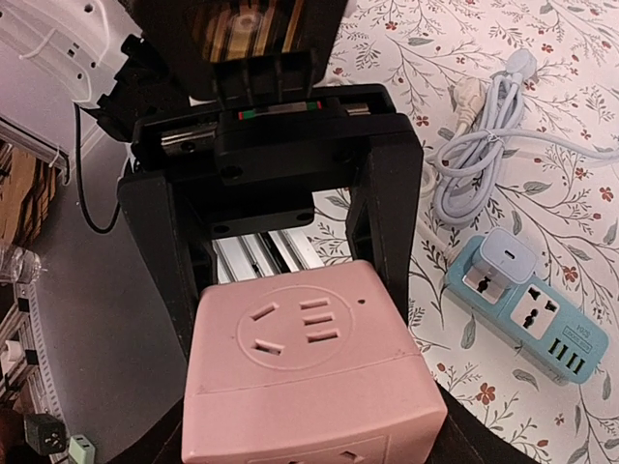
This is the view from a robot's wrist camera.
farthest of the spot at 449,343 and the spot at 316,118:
The spot at 449,343.
